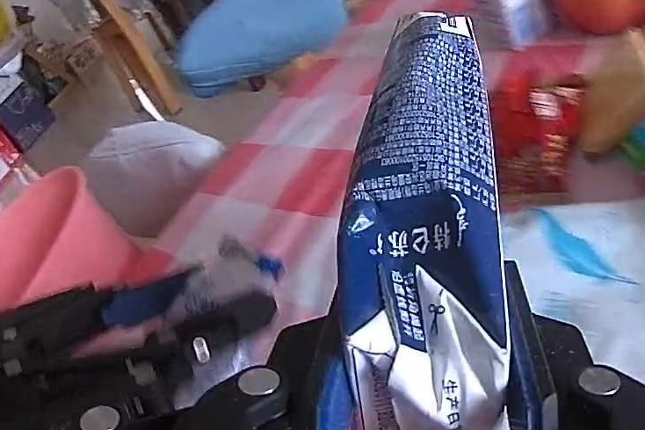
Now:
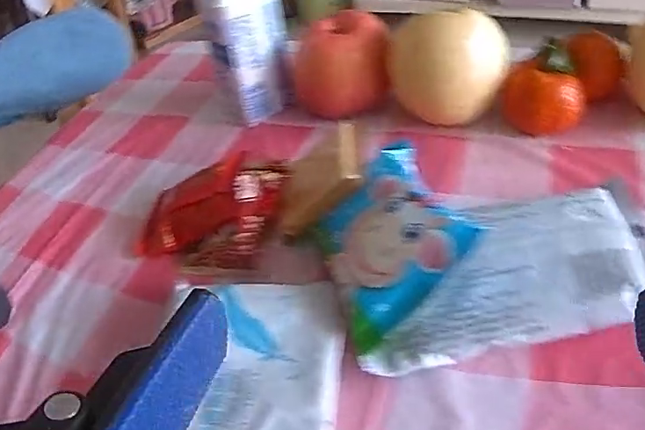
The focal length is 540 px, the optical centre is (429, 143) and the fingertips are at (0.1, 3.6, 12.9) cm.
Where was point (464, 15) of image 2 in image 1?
out of view
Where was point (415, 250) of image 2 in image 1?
out of view
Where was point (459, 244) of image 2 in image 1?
out of view
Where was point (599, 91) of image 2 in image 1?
out of view
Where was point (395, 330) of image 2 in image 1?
out of view
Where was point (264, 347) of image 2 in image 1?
[596, 270]
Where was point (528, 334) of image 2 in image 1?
out of view
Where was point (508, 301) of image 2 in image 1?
out of view
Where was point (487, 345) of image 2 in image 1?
out of view
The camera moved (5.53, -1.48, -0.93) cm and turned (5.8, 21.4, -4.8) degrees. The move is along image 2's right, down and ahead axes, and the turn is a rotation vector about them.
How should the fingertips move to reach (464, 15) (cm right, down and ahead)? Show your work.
In image 1: out of view, so can't triangulate
Depth ~ 33.0 cm
Right of the camera ~ 2.2 cm
Down from the camera ~ -8.0 cm
From the fingertips = (right, down, depth) - fingertips = (2.2, -8.0, 33.0) - (0.1, 3.6, 12.9) = (2.1, -11.6, 20.1) cm
Would closing now pinch that exact spot? no
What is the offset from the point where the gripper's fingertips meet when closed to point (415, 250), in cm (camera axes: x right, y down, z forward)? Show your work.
In image 1: out of view, so can't triangulate
Depth ~ 22.3 cm
Right of the camera = (x - centre x) * depth / focal length = (415 - 429) * 22.3 / 540 = -0.6 cm
Down from the camera = (y - centre y) * depth / focal length = (250 - 143) * 22.3 / 540 = 4.4 cm
From the fingertips = (right, down, depth) - fingertips = (-0.6, 4.4, 22.3) - (0.1, 3.6, 12.9) = (-0.7, 0.8, 9.4) cm
Would closing now pinch that exact spot? no
